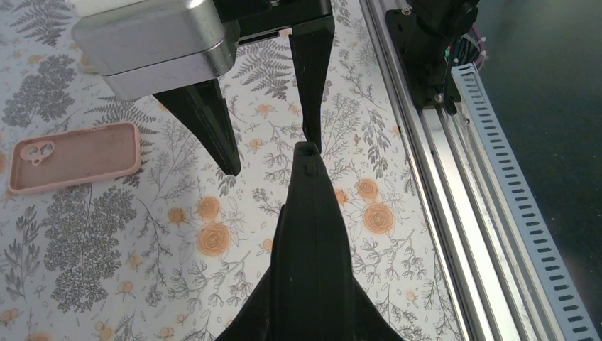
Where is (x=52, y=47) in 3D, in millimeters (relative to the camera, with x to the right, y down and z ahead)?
(-385, -189, 469)

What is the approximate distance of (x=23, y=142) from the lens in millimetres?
395

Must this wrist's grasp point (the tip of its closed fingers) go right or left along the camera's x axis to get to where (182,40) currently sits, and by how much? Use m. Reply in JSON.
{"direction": "left", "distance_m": 0.038}

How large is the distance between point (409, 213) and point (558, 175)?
0.22m

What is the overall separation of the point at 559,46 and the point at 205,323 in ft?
2.25

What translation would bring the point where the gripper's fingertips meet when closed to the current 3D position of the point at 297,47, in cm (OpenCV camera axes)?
(-0.4, -9.3, 5.3)

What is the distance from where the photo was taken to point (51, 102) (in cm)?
42.9

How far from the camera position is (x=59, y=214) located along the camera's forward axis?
0.37 metres

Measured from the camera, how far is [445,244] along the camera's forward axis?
0.38 m

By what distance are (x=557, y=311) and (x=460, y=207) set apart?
0.15m

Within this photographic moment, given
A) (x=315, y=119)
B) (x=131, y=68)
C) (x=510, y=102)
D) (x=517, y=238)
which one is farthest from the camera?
(x=510, y=102)

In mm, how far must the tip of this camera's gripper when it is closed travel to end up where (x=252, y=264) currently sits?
278

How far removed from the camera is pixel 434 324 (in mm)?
340

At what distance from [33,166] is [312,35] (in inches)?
16.84

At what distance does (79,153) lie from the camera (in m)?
0.40

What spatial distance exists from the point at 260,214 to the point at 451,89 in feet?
1.10

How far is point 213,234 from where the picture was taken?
36.7 cm

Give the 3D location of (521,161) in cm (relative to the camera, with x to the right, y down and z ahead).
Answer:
(30.6, -1.1, 42.5)

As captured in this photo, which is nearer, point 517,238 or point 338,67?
point 517,238

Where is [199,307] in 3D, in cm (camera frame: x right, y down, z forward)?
(-11.3, 15.1, 33.5)

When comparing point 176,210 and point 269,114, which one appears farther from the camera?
point 269,114

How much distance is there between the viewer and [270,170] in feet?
1.33

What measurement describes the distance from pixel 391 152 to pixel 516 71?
26.9cm

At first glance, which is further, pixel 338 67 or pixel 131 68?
pixel 338 67

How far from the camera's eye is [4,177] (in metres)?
0.38

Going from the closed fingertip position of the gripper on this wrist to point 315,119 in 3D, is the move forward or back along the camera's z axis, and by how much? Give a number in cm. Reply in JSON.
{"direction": "forward", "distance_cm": 8.0}

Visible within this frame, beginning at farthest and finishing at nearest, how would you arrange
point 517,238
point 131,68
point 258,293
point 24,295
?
point 517,238, point 24,295, point 131,68, point 258,293
